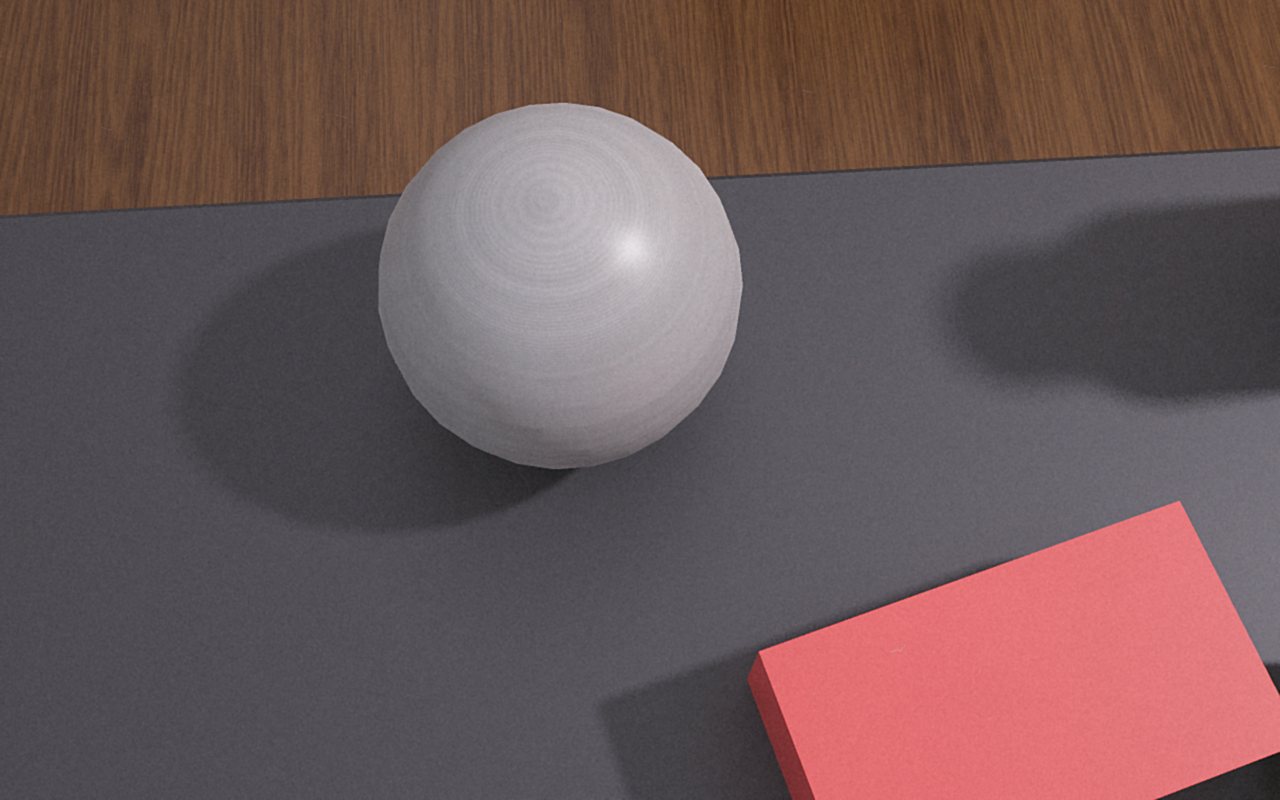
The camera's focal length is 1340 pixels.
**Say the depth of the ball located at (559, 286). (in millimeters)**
216 mm

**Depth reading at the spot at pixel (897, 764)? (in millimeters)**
222 mm

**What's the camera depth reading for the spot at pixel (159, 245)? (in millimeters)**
290 mm

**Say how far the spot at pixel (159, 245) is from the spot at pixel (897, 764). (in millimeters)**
186 mm

